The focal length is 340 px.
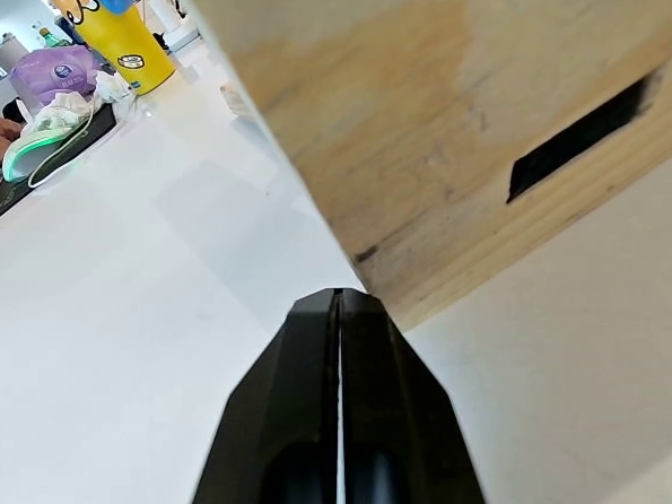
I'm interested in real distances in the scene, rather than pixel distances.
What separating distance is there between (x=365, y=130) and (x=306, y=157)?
0.013 m

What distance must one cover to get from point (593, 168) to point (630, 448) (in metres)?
0.080

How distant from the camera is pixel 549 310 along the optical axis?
0.107 metres

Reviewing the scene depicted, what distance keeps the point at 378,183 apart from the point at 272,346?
4.1cm

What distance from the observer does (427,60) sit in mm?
68

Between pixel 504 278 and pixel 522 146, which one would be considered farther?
pixel 504 278

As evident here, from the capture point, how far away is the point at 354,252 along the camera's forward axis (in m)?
0.082

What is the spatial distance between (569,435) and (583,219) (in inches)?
2.96

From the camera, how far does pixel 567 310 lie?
0.342 feet

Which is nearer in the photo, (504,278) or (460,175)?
(460,175)

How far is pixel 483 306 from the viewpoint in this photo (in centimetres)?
11.5

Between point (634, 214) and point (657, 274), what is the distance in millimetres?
25

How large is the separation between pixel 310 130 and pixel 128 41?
1.823 ft

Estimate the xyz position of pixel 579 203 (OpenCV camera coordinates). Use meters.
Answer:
(0.083, -0.016, 0.118)

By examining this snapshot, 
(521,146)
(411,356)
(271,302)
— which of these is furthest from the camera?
(271,302)

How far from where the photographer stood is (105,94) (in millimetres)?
592

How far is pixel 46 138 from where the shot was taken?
0.524m

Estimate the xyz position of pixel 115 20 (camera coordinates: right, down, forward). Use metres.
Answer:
(-0.282, -0.295, 0.458)

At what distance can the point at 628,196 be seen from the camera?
121 millimetres

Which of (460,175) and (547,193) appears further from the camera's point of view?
(547,193)

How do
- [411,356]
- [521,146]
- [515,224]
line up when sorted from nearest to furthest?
[411,356] < [521,146] < [515,224]

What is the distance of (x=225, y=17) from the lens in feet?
0.177

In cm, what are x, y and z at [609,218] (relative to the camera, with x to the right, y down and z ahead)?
(9.4, -1.1, 11.9)
